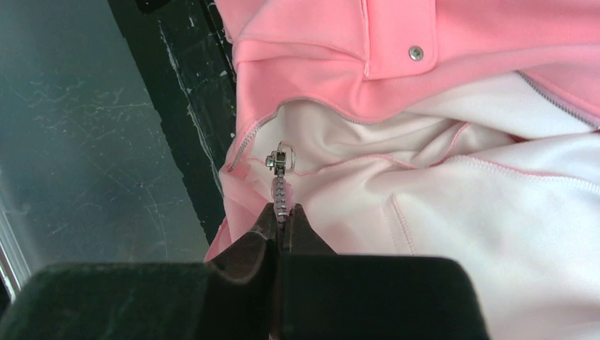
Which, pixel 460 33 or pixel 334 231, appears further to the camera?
pixel 334 231

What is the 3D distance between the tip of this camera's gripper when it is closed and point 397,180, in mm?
190

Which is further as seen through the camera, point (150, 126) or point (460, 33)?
point (150, 126)

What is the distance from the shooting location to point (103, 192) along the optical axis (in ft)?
1.541

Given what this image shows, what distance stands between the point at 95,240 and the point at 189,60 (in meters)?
0.330

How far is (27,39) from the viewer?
46.5 centimetres

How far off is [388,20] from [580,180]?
0.207m

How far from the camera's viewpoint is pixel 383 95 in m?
0.288

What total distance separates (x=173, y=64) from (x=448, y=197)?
1.195 ft

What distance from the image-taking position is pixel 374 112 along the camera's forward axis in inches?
11.60

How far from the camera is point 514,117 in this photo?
0.878 feet

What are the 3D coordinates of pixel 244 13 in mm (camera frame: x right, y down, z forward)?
(-64, -181, 345)

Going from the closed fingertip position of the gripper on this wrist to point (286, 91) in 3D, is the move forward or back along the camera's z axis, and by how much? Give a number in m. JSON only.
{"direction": "forward", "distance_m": 0.143}

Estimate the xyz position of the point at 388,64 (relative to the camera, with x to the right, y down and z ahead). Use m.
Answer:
(0.079, -0.098, 0.274)

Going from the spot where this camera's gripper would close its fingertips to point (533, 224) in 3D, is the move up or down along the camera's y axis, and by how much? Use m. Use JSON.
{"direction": "down", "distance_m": 0.027}

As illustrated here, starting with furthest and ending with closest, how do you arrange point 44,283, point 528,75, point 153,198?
point 153,198 > point 528,75 > point 44,283

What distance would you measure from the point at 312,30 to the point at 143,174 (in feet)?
1.057

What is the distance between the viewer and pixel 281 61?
0.279 metres

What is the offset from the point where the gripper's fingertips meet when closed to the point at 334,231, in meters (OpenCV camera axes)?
(0.044, 0.045, 0.184)

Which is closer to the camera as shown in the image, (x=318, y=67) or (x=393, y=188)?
(x=318, y=67)

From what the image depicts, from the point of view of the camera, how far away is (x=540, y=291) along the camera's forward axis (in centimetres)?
26.2

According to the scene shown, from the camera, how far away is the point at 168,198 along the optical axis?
1.427 feet

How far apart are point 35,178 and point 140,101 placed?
26.3 cm

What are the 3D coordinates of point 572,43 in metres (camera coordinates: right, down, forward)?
(0.212, -0.101, 0.236)

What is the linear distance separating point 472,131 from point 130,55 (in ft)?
1.419

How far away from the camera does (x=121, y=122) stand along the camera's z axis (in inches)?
17.24

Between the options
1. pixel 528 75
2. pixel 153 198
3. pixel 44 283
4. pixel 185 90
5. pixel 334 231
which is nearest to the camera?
pixel 44 283
